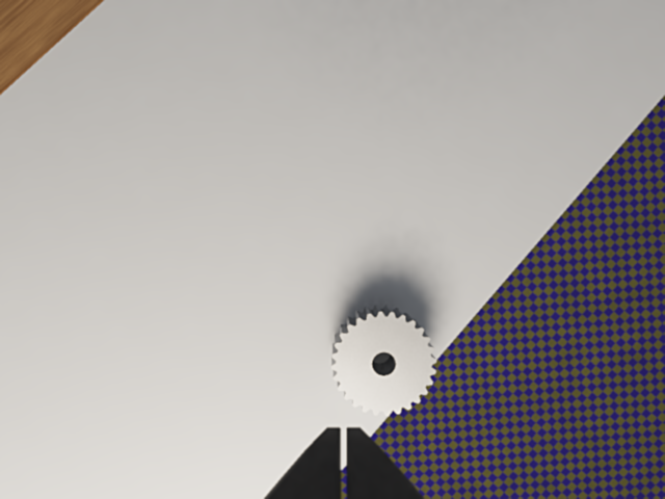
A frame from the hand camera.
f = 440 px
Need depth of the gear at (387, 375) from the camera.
Approx. 21.4 centimeters.
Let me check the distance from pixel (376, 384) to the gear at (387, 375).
Approx. 0.6 centimeters.
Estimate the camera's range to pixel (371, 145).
Approx. 23.1 centimeters.
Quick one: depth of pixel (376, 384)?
Approx. 21.4 centimeters.
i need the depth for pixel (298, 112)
Approx. 23.0 centimeters.
